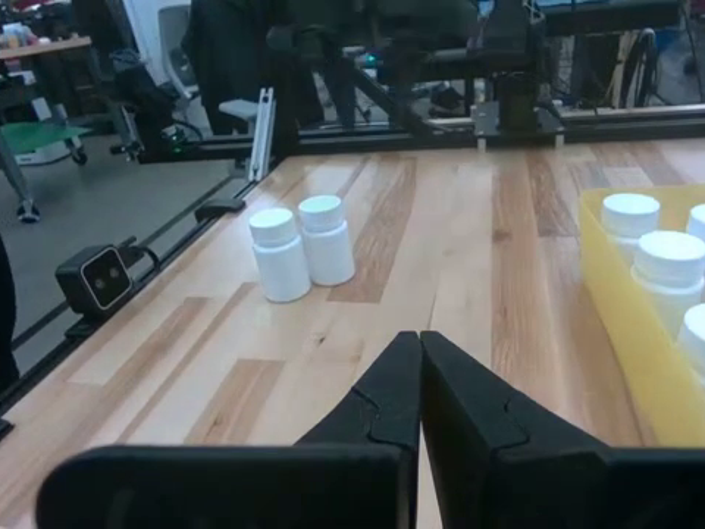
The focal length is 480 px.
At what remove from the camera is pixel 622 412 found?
258 millimetres

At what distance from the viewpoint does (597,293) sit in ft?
1.10

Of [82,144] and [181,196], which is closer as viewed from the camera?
[181,196]

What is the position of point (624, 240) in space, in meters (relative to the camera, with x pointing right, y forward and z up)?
(0.186, 0.314, 0.017)

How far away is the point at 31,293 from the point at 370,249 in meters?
2.23

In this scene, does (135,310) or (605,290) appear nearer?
(605,290)

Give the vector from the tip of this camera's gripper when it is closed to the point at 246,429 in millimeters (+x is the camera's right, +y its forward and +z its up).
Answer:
(-80, 179, -80)

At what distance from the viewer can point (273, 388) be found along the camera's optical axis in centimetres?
31.5

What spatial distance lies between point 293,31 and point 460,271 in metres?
0.25

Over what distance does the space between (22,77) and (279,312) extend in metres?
3.93

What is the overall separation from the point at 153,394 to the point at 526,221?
0.37 meters

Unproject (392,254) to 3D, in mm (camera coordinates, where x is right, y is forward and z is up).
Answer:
(39, 451, 9)

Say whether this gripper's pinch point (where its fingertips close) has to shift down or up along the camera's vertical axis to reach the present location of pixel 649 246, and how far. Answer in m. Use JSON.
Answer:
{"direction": "up", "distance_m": 0.030}

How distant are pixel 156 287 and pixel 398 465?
46.2 cm

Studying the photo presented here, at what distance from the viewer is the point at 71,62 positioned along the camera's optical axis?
11.787 feet

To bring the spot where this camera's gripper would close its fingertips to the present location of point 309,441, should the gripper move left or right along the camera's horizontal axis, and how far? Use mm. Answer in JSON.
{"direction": "left", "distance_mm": 21}

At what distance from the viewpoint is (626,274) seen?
0.26m

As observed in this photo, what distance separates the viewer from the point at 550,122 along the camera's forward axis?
0.67 meters

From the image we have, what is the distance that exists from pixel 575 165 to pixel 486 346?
1.239 feet

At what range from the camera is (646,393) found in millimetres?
245

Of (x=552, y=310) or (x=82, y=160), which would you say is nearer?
(x=552, y=310)

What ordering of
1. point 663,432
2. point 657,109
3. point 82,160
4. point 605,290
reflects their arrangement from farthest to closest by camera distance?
point 82,160
point 657,109
point 605,290
point 663,432

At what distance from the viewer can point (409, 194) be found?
574 millimetres

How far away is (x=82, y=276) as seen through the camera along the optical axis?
39.2cm

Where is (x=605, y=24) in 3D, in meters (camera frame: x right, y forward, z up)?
(0.598, 1.088, 0.567)

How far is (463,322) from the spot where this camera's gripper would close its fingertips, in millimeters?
249

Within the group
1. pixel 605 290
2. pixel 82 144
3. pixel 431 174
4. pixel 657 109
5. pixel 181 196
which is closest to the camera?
pixel 605 290
